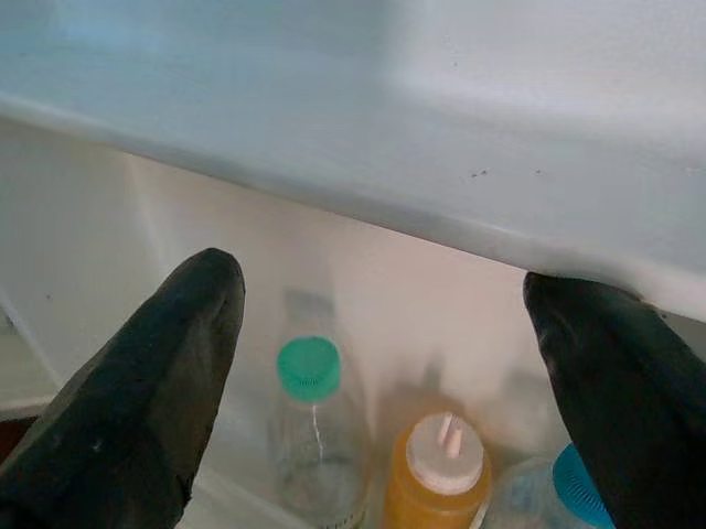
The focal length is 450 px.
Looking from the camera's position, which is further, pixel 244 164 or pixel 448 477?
pixel 448 477

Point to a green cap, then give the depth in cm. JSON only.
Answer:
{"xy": [308, 375], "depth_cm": 19.1}

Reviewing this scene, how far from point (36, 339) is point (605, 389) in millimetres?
274

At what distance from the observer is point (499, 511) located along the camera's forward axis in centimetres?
19.1

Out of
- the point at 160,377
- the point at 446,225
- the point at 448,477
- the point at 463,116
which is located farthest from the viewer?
the point at 448,477

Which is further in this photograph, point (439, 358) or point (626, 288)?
point (439, 358)

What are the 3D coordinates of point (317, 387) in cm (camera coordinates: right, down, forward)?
(-1.5, 5.6, 19.2)

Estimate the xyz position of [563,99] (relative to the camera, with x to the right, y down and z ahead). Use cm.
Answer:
(5.6, -4.2, 11.7)

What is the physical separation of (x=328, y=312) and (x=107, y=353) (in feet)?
0.564

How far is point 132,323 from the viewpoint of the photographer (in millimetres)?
69

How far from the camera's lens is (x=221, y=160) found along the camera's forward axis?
0.107 meters

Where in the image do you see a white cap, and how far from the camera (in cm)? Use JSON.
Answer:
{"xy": [441, 463], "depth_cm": 19.3}

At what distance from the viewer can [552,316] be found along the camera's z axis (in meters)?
0.083

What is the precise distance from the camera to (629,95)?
110mm

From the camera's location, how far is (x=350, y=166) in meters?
0.100

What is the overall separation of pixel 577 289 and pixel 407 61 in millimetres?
87

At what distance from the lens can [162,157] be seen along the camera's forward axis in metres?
0.115

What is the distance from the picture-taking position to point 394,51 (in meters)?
0.132

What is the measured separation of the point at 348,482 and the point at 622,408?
0.652ft
